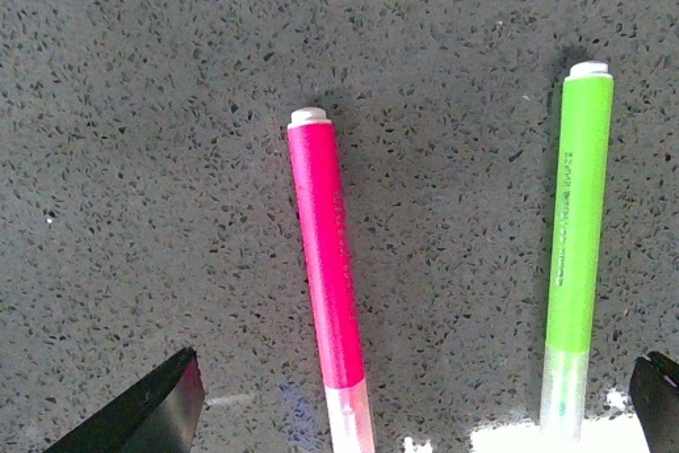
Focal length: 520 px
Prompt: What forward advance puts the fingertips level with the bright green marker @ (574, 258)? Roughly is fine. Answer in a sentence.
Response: The forward distance from the fingertips along the gripper's axis to the bright green marker @ (574, 258) is 7 centimetres.

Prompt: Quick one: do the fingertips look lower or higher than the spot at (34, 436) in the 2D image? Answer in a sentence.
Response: In the 2D image, the fingertips appear higher than the spot at (34, 436).

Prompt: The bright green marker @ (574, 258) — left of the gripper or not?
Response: no

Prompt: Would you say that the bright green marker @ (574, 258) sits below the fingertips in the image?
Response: No.

